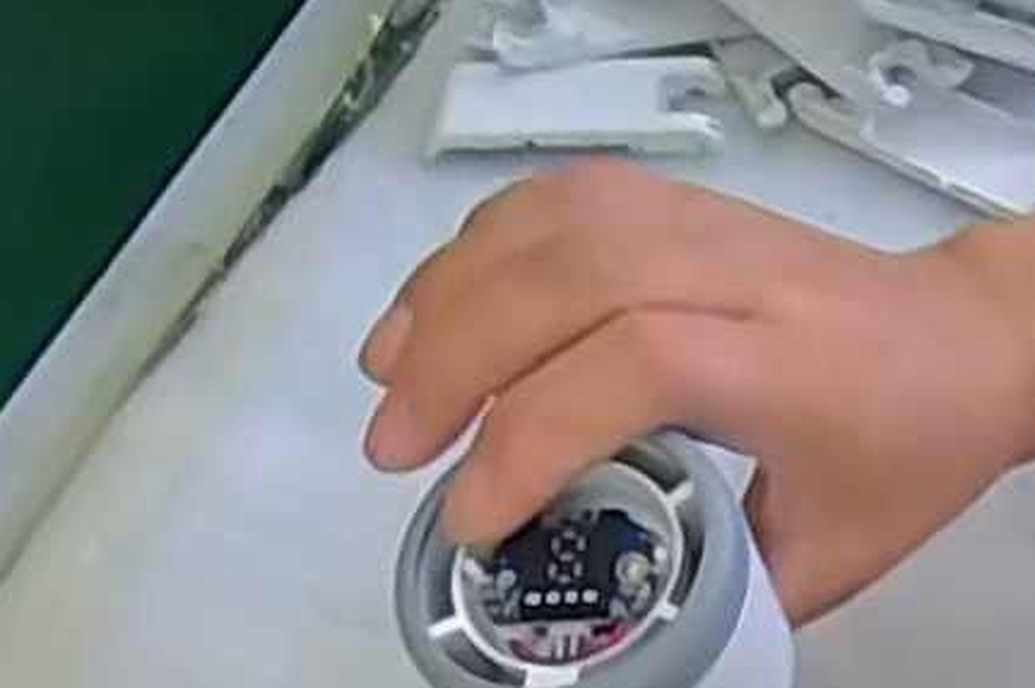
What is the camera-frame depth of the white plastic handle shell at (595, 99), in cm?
57.4
